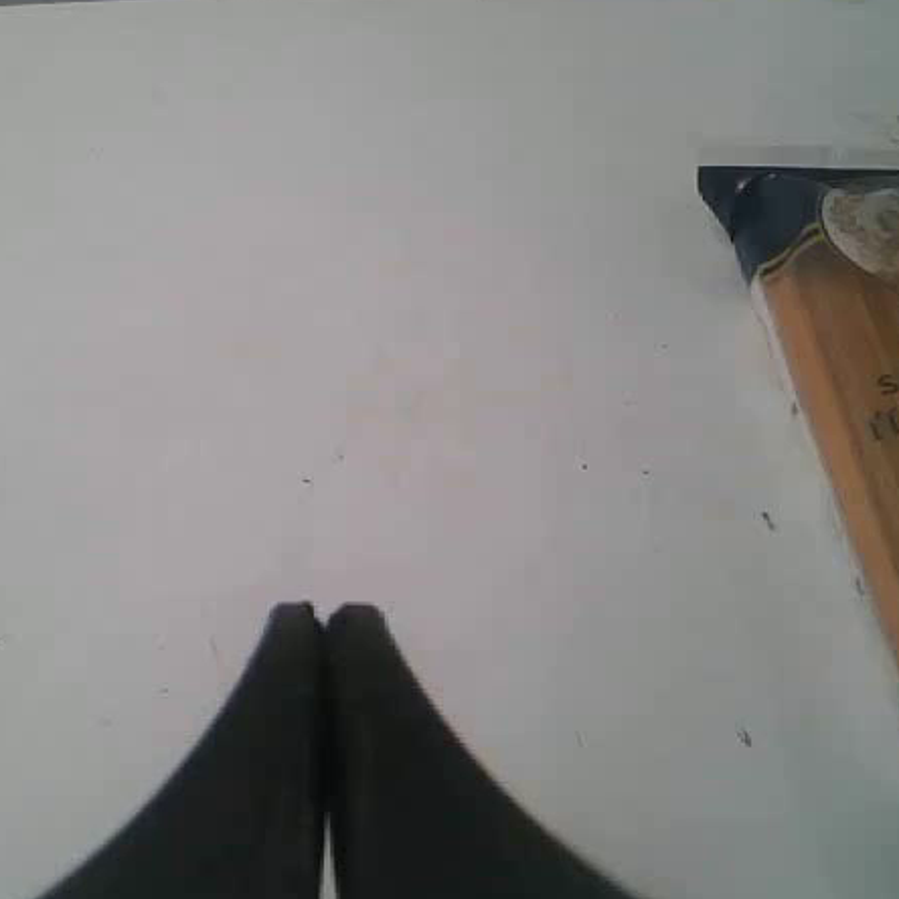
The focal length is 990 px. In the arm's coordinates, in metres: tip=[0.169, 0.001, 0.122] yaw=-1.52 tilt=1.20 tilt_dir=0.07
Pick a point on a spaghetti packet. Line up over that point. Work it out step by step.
Spaghetti packet: at (883, 416)
Going straight down, the gripper lands: below the image
Offset right in the image ≈ 0.165 m
Offset up in the image ≈ 0.154 m
Image right, in the arm's axes = (cos(yaw), sin(yaw)) = (cos(-1.52), sin(-1.52)) = (0.051, -0.999)
Image up, in the arm's axes = (-sin(yaw), cos(yaw)) = (0.999, 0.051)
Move = offset right * image right + offset up * image up = 0.165 * (0.051, -0.999) + 0.154 * (0.999, 0.051) = (0.162, -0.157) m
Goal = tip + move = (0.169, 0.001) + (0.162, -0.157) = (0.331, -0.156) m
Length of the move = sqrt(0.162^2 + (-0.157)^2) = 0.226 m
Lined up to begin with (within 0.02 m)? 0.226 >= 0.02, so no
